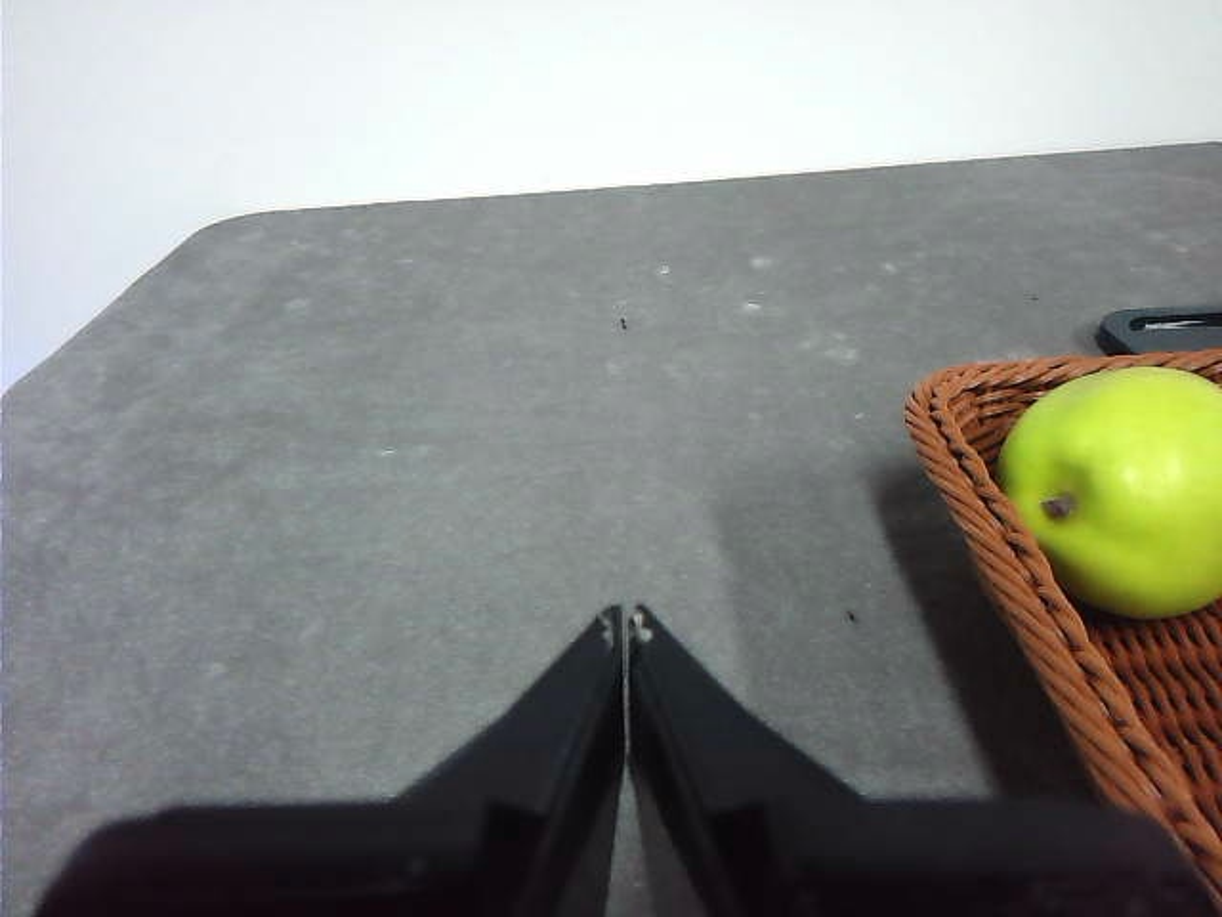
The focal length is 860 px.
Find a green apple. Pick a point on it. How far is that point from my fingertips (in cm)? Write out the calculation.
Where the fingertips would meet: at (624, 634), depth: about 13.3 cm
Green apple: at (1110, 467), depth: about 23.3 cm
Forward = object depth - fingertip depth = 23.3 - 13.3 = 10.0 cm
Right of the fingertips: about 13.0 cm
Down from the fingertips: about -2.5 cm
Straight-line distance = sqrt(forward^2 + right^2 + down^2) = sqrt(10.0^2 + 13.0^2 + (-2.5)^2) = 16.6 cm
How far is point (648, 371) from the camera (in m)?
0.456
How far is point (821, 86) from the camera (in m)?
0.705
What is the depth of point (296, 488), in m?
0.385
